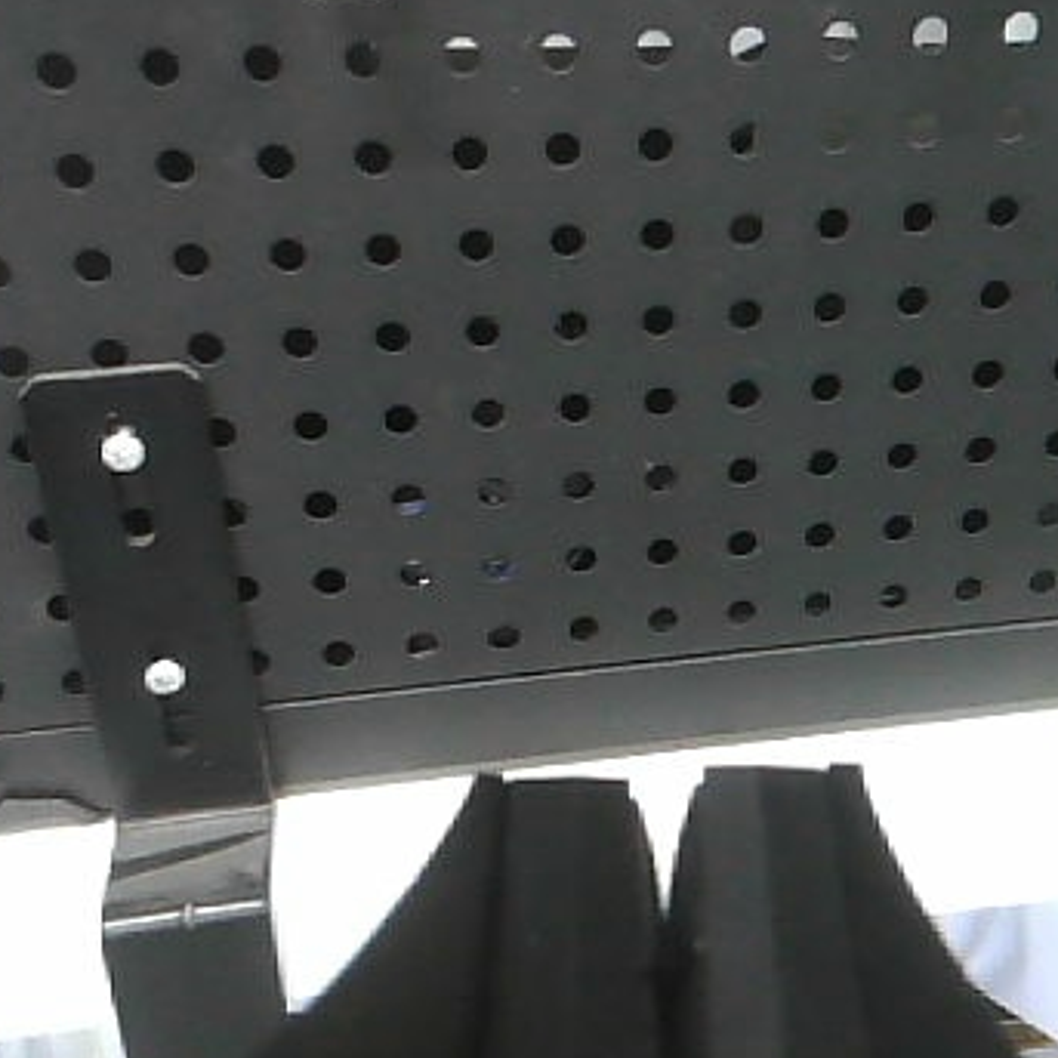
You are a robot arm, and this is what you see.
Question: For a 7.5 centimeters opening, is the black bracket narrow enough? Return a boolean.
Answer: True

